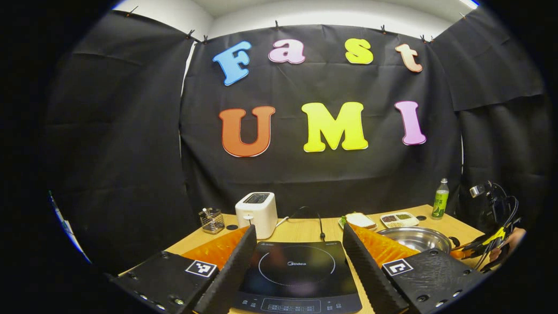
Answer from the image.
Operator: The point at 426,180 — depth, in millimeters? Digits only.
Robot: 677
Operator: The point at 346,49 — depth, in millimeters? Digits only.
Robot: 830
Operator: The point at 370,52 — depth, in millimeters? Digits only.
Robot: 809
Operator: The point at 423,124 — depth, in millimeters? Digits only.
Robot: 700
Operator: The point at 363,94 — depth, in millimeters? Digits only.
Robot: 821
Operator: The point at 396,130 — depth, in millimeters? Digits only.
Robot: 754
